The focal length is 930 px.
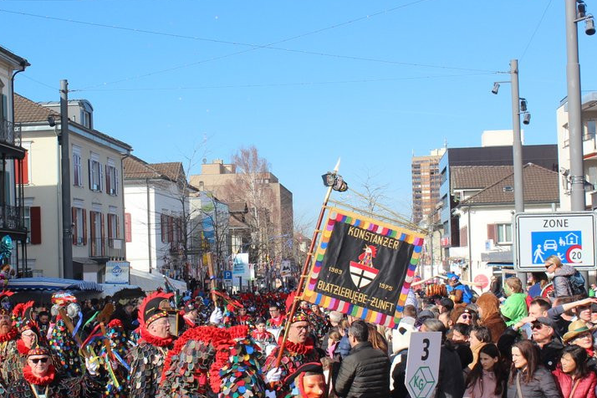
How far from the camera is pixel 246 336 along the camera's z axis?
19.1ft

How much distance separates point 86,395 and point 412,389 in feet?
10.8

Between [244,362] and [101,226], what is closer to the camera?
[244,362]

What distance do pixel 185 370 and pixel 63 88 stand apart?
25.8 m

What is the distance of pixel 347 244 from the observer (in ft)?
23.2

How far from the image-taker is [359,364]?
24.1ft

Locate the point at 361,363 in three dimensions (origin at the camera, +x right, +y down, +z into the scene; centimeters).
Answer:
(49, 129, 735)

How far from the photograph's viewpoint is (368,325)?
8.30m

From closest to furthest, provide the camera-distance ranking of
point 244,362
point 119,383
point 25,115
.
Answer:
point 244,362, point 119,383, point 25,115

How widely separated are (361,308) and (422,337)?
0.51m

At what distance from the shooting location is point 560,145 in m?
54.8

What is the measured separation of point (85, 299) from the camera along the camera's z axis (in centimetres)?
3278

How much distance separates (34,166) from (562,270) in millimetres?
34843

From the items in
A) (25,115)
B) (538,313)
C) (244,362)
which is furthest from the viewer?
(25,115)

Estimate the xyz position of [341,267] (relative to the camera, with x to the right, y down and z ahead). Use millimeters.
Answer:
(324, 515, 7076)

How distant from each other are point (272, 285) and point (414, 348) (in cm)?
5522

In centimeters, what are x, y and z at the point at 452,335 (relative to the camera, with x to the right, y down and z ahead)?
(152, 135, 931)

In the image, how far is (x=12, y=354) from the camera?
7.83 metres

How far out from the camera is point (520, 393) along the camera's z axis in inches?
308

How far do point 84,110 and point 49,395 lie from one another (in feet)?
139

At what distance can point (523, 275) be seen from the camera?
20.9m

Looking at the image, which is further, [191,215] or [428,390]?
[191,215]

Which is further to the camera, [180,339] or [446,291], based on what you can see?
[446,291]
